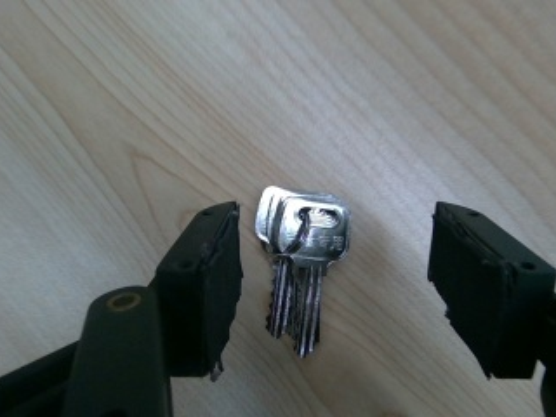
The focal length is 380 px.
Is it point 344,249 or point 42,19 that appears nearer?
point 344,249

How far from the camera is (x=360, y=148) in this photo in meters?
0.135

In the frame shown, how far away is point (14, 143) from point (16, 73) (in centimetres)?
2.6

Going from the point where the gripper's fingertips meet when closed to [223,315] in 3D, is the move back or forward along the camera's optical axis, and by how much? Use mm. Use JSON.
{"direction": "back", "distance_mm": 29}

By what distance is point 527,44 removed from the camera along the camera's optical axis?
0.134 meters

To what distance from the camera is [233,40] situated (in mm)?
140

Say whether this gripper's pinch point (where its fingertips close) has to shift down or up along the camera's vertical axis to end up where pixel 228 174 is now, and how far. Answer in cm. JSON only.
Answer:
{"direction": "up", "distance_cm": 2.1}

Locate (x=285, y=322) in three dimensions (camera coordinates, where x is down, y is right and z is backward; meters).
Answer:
(0.039, 0.003, -0.130)

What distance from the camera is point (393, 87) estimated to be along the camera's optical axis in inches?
5.34

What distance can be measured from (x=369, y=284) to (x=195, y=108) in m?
0.089

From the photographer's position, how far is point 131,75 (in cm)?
14.2

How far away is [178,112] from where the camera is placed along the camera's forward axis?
0.458 ft

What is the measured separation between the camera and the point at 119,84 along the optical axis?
14.2 cm

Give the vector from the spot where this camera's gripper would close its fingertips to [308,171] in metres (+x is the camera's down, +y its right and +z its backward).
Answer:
(-0.022, -0.005, -0.024)

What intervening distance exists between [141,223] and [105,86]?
0.172ft

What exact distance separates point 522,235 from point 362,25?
96 mm

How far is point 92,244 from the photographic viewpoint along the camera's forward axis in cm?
13.8

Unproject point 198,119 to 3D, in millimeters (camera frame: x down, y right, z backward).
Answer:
(-32, -28, -139)

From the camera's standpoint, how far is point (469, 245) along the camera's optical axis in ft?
0.260

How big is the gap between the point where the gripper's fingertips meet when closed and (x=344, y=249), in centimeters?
1.5

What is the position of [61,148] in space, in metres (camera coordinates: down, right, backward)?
(-0.022, -0.078, -0.141)

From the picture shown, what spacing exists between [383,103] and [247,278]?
0.262 feet

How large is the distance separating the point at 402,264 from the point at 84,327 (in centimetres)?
10.1
